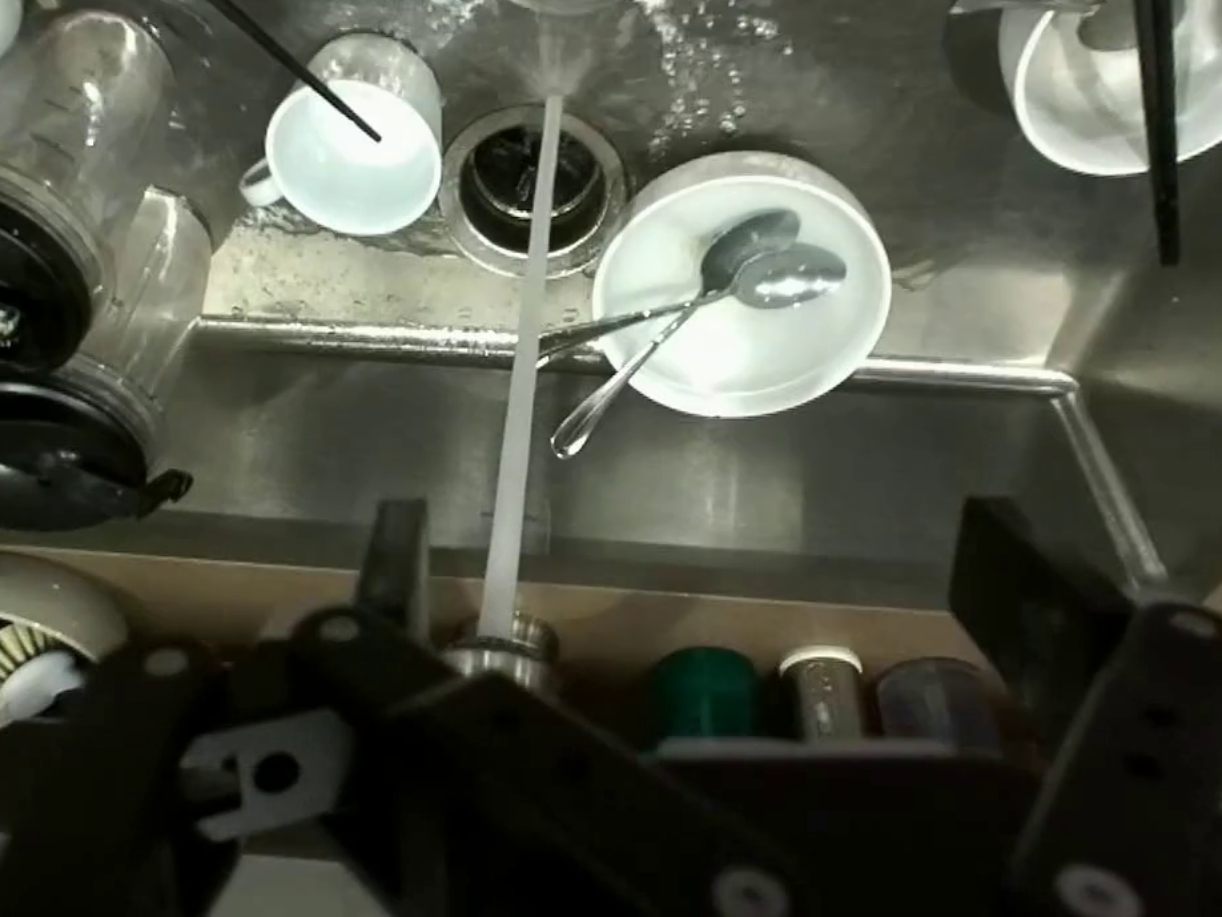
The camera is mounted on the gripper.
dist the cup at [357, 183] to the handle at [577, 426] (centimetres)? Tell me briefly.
About 20.0 centimeters.
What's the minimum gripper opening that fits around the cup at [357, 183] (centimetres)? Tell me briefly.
Somewhere near 8.7 centimeters.
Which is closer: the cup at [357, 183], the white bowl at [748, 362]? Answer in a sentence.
The cup is closer.
